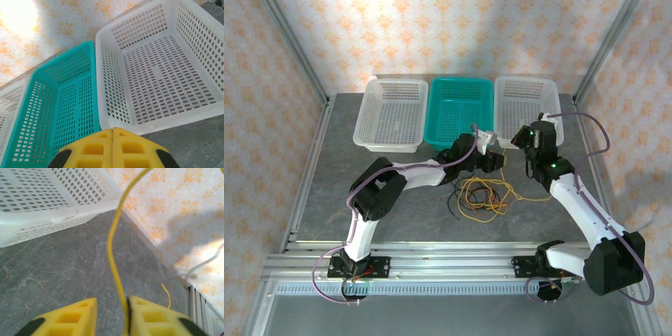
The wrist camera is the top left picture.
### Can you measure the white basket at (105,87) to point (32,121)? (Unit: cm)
Approximately 26.4cm

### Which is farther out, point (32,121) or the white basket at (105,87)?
Point (32,121)

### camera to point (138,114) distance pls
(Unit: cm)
Approximately 33.4cm

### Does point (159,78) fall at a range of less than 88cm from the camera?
Yes

